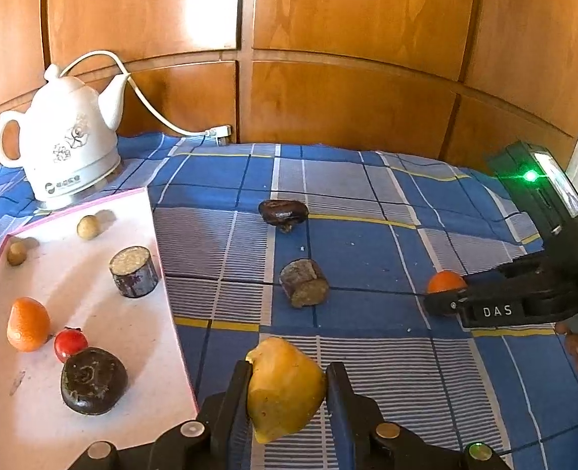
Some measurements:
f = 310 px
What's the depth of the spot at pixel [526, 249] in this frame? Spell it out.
thirty-five centimetres
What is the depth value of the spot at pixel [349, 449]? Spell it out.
six centimetres
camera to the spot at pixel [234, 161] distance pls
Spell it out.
forty-six centimetres
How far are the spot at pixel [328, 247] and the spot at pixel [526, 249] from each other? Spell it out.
thirty centimetres
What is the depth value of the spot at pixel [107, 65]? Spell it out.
forty-three centimetres
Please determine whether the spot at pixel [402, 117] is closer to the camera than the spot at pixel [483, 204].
no
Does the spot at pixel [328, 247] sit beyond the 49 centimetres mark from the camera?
no
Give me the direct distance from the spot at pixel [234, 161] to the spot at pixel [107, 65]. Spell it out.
thirty-two centimetres
